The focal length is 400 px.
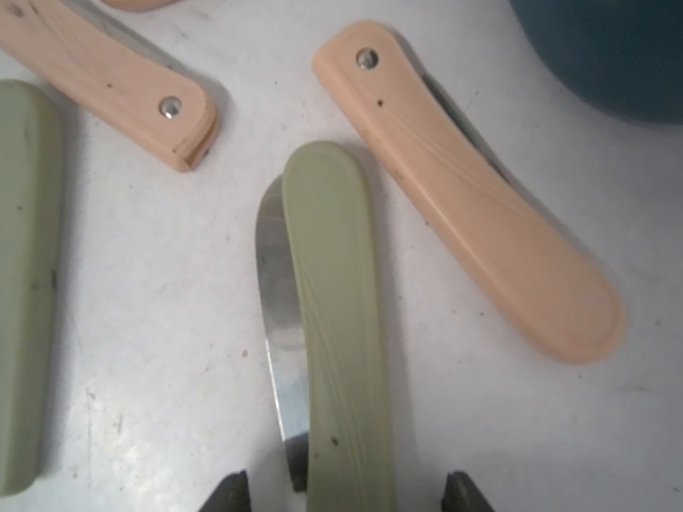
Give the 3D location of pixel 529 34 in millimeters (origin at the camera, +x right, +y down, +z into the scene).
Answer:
(50, -54, 106)

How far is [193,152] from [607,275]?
0.110 meters

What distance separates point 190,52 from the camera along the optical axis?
116 mm

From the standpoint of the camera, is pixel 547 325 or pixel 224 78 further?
pixel 224 78

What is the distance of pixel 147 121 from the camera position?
10.4cm

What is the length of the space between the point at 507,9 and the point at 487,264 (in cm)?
6.9

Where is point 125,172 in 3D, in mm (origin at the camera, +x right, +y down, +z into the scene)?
(-60, -21, 111)

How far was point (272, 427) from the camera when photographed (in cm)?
9.9

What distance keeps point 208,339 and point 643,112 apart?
0.397 feet

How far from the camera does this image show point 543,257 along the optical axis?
0.092 meters

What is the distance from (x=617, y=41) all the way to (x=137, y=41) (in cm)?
12.2

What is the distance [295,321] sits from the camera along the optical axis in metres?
0.096

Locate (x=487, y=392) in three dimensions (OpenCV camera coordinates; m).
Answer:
(0.036, 0.032, 0.097)

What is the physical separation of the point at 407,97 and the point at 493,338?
0.198 feet

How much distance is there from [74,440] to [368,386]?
77 millimetres

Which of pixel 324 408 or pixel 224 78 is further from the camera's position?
pixel 224 78

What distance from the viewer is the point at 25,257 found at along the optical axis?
0.100 metres

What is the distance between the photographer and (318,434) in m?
0.090

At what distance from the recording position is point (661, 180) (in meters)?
0.102

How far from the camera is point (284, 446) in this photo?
0.094 metres
